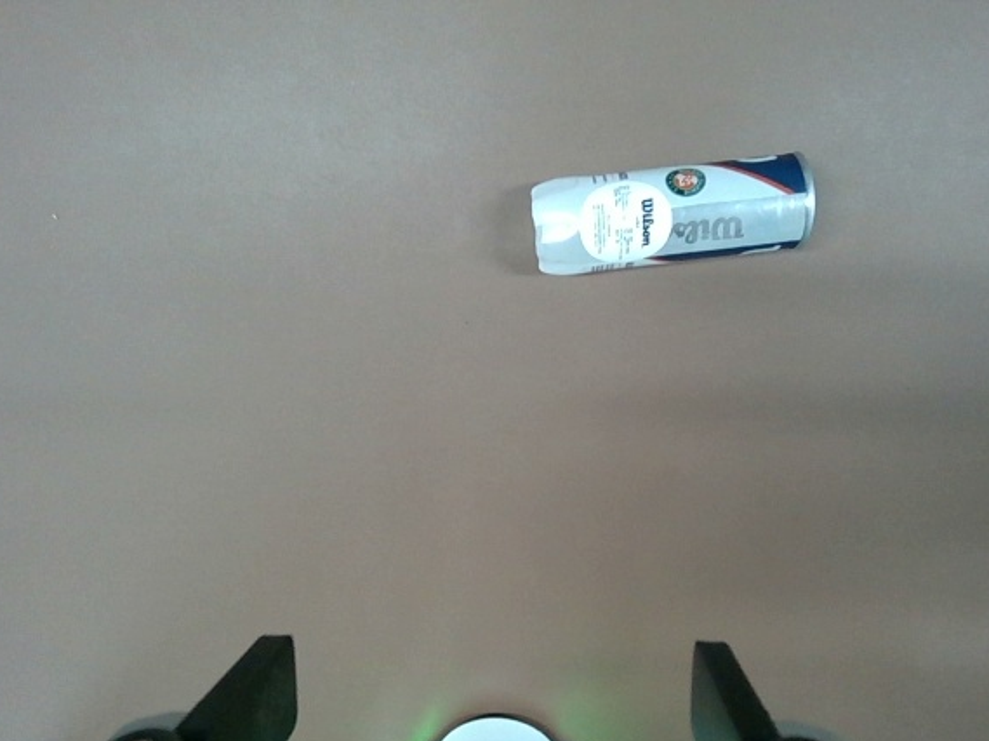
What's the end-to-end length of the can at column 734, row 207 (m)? approximately 0.213 m
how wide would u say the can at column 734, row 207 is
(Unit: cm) approximately 7.0 cm
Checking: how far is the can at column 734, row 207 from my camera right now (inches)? approximately 20.1 in
